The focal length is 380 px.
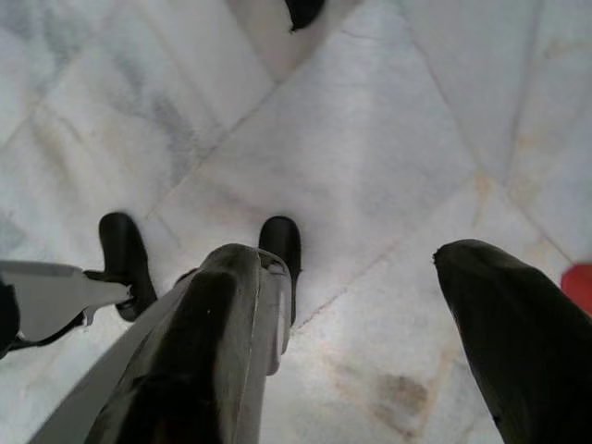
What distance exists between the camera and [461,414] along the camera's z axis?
631 mm

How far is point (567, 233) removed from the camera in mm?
609

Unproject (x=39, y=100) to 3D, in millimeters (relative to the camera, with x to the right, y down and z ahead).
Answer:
(-449, -205, 655)

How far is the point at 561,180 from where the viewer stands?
0.603 m

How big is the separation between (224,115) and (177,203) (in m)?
0.169

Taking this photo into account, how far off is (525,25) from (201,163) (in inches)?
22.06

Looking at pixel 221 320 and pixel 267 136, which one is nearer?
pixel 221 320

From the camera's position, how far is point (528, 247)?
61.2cm

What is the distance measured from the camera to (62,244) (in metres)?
0.675

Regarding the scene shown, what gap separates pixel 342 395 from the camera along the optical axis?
64.8cm

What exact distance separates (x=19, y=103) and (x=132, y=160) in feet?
0.747

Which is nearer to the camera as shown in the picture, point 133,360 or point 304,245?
point 133,360

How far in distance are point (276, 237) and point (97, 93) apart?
1.298 ft

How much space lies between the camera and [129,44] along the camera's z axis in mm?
630

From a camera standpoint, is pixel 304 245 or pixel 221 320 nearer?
pixel 221 320

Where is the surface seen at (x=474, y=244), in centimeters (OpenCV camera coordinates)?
(4.3, 0.7, 9.1)

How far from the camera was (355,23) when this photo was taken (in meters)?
0.597

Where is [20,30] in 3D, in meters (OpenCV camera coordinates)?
(-0.472, -0.320, 0.646)

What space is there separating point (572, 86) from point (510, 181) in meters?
0.172

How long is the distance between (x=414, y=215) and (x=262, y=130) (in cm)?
28.6

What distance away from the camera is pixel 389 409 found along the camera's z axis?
0.642m
